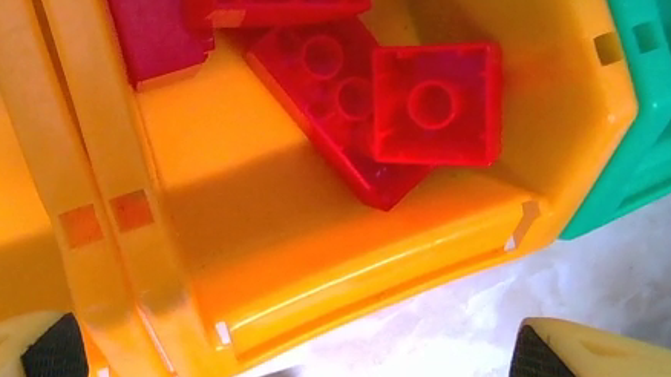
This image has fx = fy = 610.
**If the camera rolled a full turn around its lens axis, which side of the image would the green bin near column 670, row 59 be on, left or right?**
Right.

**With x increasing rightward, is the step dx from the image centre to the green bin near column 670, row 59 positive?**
Yes.

